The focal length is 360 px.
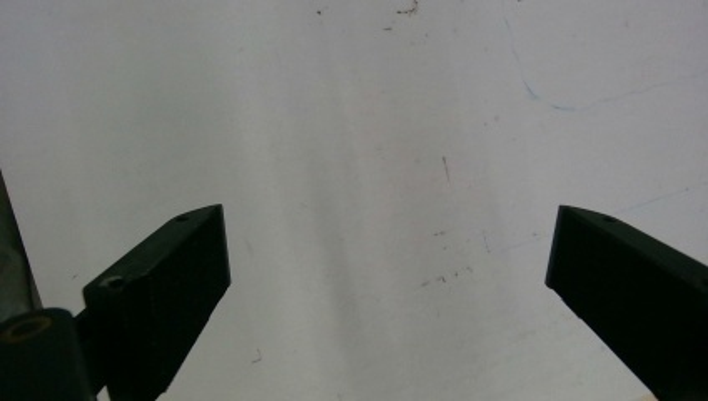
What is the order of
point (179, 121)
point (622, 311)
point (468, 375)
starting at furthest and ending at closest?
point (468, 375) > point (179, 121) > point (622, 311)

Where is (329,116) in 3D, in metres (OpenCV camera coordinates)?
(-0.014, -0.049, 0.211)

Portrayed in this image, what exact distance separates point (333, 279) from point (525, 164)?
138mm

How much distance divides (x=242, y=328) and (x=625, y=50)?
0.968ft

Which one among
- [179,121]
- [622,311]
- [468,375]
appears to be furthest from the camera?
[468,375]

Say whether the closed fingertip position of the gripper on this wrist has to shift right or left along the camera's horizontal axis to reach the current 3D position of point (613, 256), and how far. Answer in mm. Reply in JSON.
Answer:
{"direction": "right", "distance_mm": 46}

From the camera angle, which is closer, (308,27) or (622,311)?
(622,311)

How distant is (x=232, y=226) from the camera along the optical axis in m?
0.206

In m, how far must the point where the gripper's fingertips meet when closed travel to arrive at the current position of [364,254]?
0.106

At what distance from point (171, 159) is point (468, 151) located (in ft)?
0.568

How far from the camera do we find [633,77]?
0.770ft

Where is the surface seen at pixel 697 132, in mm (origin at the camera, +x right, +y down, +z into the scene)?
(229, -45, 241)

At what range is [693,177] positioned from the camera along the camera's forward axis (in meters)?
0.241

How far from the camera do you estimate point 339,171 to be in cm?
21.2

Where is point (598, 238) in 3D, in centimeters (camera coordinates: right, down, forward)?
(5.5, 0.8, 8.0)

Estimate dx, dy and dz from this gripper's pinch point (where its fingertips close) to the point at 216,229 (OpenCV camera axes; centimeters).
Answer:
(-4.2, 0.1, -2.4)

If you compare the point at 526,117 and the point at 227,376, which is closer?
the point at 227,376

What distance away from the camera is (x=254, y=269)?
0.207 metres

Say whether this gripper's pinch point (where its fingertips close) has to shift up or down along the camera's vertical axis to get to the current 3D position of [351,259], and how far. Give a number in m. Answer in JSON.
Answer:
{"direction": "down", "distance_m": 0.029}

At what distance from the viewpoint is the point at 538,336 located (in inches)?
9.02

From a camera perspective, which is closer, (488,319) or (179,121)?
(179,121)

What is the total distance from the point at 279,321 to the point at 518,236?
0.154 meters

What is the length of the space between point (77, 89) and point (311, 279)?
0.165m

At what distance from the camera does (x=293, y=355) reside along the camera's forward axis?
0.690 feet

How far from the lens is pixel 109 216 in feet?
0.648

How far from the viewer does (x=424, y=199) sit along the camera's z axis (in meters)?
0.219

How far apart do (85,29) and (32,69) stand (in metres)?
0.035
